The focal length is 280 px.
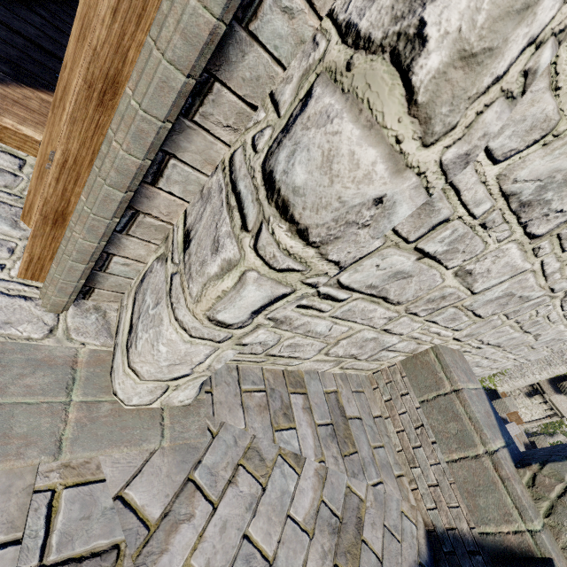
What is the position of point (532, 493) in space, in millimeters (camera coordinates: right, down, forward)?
(2426, 2047, 2758)

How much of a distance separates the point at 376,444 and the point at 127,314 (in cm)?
308

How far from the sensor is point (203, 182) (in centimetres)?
141

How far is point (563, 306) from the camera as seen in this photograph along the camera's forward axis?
3.30 metres

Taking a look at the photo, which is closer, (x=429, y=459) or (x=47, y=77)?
(x=47, y=77)

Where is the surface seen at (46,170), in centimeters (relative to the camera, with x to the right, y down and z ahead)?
(-139, -66, 167)

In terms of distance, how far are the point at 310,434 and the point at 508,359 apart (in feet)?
16.6

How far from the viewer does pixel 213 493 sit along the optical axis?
6.06ft

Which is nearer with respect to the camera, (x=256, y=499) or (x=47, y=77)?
(x=256, y=499)

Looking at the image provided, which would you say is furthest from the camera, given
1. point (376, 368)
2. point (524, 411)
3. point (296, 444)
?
point (524, 411)

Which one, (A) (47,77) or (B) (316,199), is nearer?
(B) (316,199)

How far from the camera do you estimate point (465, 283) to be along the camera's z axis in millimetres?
2164

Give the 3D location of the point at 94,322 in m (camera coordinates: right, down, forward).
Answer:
(-1.27, 0.26, 1.91)

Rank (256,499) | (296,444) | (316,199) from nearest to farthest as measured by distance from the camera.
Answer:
(316,199), (256,499), (296,444)

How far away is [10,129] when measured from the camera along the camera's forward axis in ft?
6.85

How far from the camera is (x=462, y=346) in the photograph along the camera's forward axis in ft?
12.6

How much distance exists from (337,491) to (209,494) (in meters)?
1.26

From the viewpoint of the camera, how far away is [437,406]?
10.8 feet

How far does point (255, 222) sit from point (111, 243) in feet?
3.44

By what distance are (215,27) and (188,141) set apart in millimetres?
458

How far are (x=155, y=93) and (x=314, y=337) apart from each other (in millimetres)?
1951

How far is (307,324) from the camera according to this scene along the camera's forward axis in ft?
7.06

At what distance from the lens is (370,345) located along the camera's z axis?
114 inches
